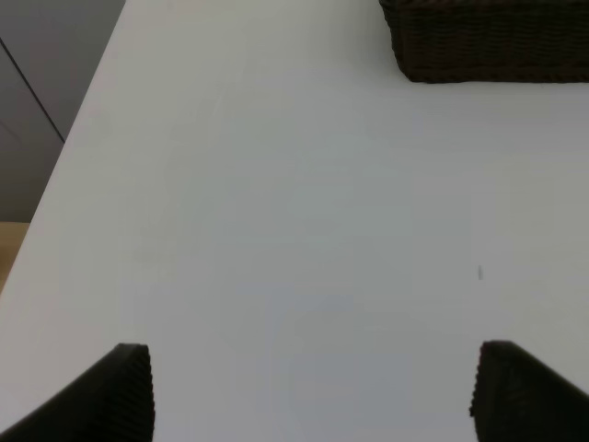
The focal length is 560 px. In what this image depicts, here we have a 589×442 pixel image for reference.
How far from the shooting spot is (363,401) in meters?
0.337

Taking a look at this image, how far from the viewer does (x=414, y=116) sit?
46.7 centimetres

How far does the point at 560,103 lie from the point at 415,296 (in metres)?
0.216

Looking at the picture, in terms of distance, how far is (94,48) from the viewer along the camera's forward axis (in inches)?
29.22

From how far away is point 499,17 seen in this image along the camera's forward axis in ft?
1.374

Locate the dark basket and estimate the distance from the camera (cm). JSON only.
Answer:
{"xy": [488, 47], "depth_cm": 44.5}

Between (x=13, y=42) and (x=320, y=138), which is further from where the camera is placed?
(x=13, y=42)

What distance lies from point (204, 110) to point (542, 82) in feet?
0.944

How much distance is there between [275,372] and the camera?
1.156 ft

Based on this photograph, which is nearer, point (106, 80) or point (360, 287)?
point (360, 287)

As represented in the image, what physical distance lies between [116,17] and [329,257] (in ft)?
1.567

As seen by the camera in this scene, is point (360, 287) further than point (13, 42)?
No

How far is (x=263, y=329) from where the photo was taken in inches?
14.56

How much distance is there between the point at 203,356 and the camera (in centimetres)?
36.3

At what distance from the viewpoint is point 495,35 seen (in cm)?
43.4

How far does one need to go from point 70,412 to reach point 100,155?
41.6 cm

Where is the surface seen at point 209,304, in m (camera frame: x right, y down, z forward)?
(-0.058, 0.059, 0.384)

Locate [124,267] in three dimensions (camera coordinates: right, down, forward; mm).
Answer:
(-123, 36, 408)
